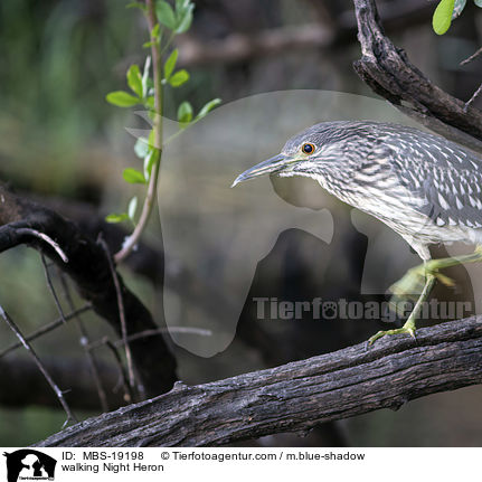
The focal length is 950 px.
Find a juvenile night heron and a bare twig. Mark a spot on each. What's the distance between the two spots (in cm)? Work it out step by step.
Juvenile night heron: at (414, 195), depth ≈ 121.0 cm
Bare twig: at (120, 311), depth ≈ 140.6 cm
Difference across the image ≈ 45.1 cm
Depth difference = 140.6 − 121.0 = 19.6 cm
Total distance = √(difference across the image² + depth difference²) = √(45.1² + 19.6²) = 49.2 cm
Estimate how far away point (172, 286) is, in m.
1.829
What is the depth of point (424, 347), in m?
1.170
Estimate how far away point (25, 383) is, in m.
1.763
